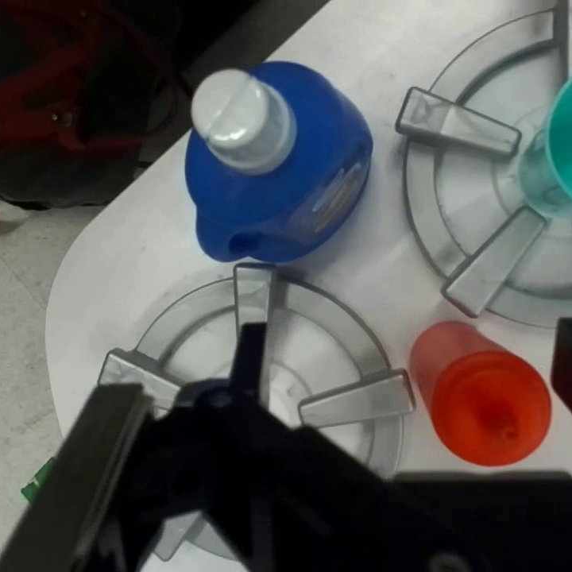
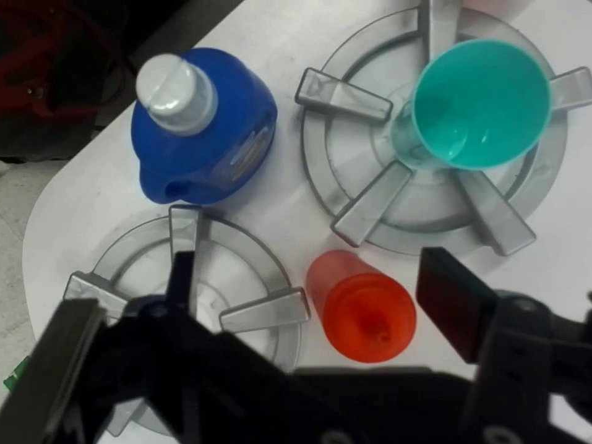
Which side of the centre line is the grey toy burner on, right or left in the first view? Right
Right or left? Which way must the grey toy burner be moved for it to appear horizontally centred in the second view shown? Left
